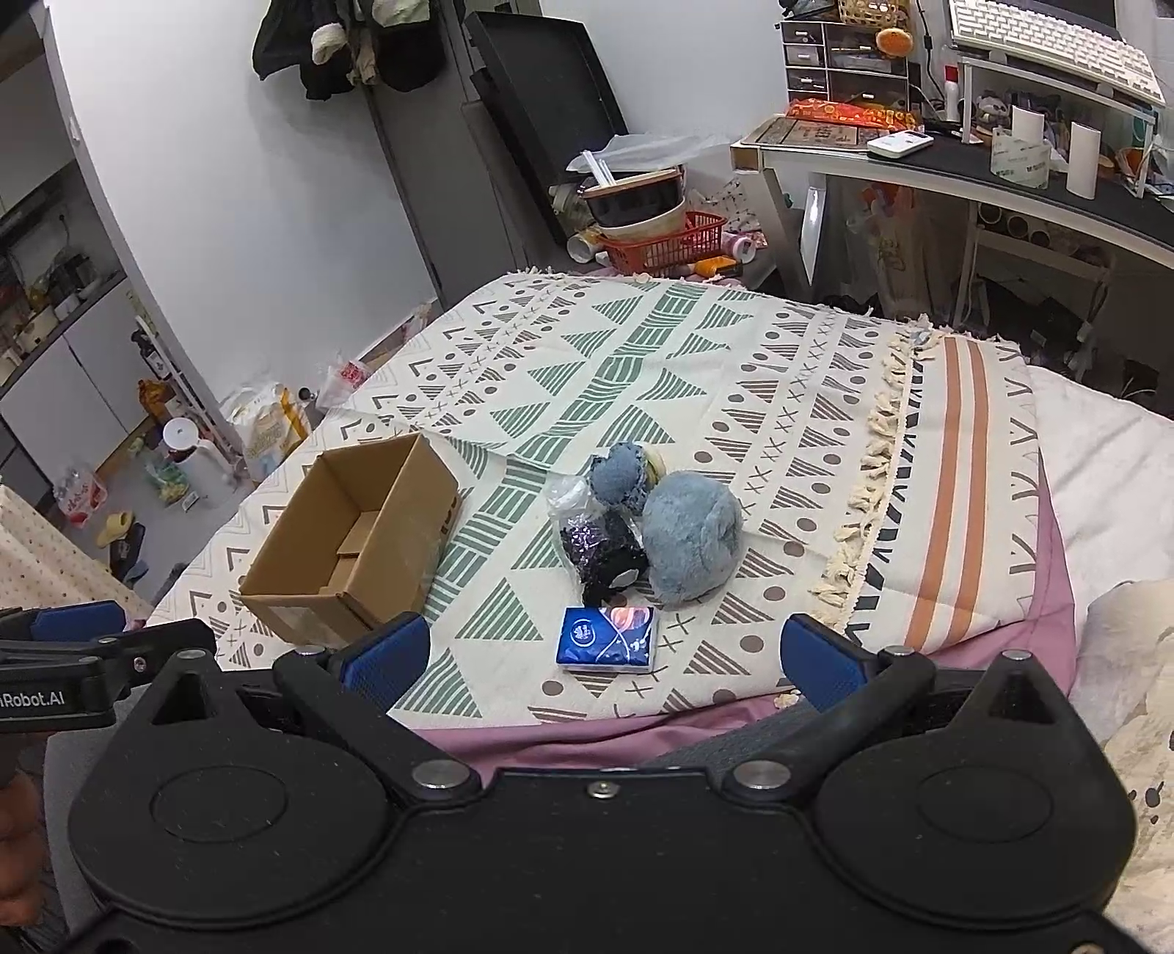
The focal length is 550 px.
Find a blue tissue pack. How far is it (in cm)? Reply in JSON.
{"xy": [607, 639], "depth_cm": 39.8}
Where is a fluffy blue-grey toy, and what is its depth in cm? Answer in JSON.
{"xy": [690, 540], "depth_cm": 38.7}
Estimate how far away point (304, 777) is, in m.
0.050
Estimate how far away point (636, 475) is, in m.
0.460
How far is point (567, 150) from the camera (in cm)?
89.9
